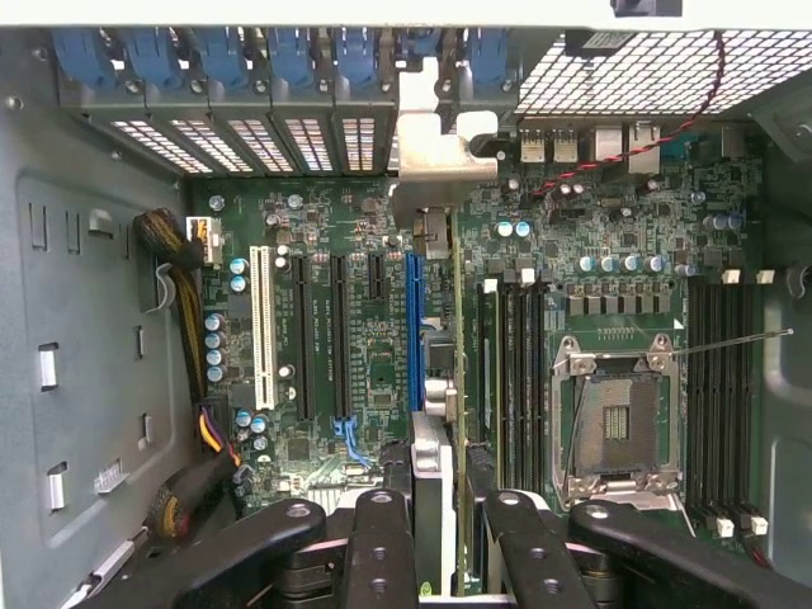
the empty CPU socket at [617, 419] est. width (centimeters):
7.7
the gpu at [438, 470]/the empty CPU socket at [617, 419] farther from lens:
empty CPU socket
